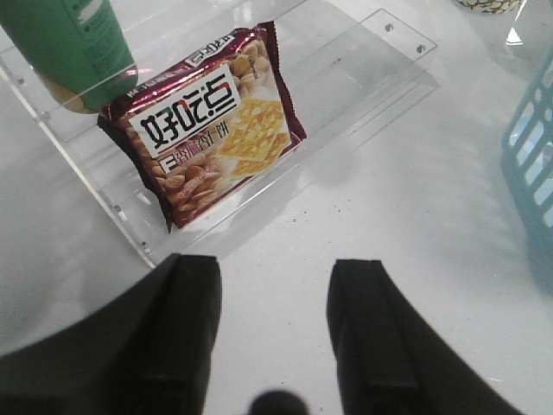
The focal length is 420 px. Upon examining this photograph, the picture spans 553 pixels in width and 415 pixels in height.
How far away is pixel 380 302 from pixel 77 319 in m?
0.32

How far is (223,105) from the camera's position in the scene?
316 millimetres

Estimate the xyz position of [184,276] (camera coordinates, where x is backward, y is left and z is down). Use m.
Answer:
(-0.105, 0.023, 0.022)

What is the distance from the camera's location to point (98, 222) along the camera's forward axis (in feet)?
1.26

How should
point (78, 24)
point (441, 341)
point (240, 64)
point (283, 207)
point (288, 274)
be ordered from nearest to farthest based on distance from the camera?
point (441, 341) → point (78, 24) → point (240, 64) → point (288, 274) → point (283, 207)

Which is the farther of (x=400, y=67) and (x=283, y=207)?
(x=400, y=67)

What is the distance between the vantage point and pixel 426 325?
87 mm

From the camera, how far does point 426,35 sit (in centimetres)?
48.5

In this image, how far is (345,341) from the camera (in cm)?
9.3

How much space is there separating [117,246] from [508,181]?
1.157 feet

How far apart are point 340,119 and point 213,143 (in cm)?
15.7

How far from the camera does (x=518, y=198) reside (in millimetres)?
373

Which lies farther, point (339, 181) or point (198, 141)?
point (339, 181)

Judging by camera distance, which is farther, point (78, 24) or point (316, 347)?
point (316, 347)

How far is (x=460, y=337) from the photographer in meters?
0.33

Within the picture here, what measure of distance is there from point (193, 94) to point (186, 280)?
21.6cm

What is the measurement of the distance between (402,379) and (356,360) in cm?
1.0

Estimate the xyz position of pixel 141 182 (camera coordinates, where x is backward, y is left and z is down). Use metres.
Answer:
(-0.402, 0.129, -0.005)

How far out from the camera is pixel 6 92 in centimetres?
46.7

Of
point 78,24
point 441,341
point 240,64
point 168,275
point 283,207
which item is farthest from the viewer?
point 283,207

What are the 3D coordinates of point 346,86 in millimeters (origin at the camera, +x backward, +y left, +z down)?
(-452, -74, -108)

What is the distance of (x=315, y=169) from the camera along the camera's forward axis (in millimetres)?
402

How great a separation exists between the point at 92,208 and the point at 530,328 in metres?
0.38
